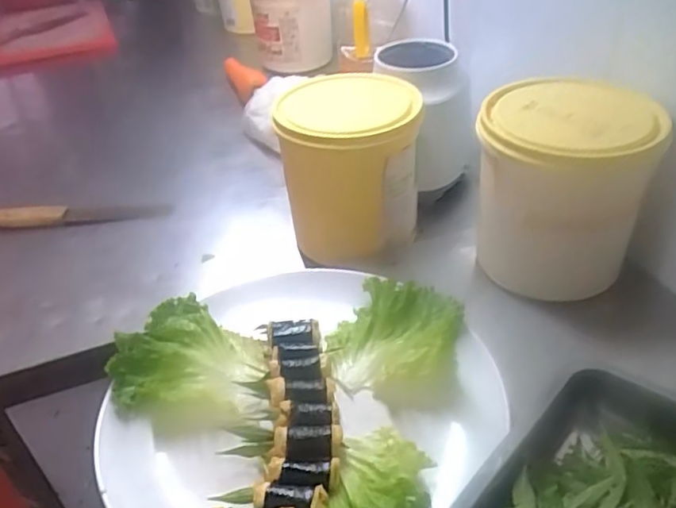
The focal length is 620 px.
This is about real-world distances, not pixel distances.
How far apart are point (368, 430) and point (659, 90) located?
3.203 feet

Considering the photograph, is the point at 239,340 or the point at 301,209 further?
the point at 301,209

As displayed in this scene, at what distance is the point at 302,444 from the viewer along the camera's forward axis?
1.664 ft

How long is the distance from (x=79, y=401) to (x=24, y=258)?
0.222 m

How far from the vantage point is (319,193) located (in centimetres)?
73.5

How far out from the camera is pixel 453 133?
0.837m

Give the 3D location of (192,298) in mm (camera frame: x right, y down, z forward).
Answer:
(-146, 44, 618)

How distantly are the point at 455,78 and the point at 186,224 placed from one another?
41.0 centimetres

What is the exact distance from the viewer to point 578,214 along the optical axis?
1.890 ft

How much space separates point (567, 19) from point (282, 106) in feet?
1.771

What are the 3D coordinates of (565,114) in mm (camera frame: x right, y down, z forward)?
(219, -134, 595)

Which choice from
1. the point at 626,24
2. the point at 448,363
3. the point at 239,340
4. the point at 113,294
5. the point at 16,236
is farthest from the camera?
the point at 626,24

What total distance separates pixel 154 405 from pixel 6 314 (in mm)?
278

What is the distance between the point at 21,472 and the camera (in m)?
0.797

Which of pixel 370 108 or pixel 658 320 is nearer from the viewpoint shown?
pixel 658 320

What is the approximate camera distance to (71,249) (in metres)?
0.844

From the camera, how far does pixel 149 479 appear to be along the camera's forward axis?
19.44 inches

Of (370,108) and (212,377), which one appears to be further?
(370,108)

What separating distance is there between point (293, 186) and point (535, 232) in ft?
0.940

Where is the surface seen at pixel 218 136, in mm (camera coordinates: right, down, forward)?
(-217, -213, 1122)

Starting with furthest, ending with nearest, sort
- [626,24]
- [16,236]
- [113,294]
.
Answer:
[626,24] → [16,236] → [113,294]

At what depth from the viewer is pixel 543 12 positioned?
969 mm

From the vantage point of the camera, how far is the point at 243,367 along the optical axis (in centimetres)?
58.2
